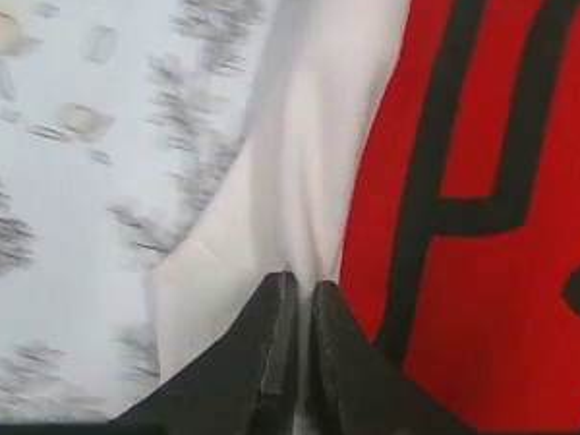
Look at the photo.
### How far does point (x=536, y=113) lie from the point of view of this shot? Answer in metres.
0.152

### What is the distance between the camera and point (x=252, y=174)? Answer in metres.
0.160

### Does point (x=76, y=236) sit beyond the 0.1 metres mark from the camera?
Yes.

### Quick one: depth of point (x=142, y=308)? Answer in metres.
0.161

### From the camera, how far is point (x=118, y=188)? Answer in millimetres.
161

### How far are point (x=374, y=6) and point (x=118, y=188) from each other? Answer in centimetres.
6.5

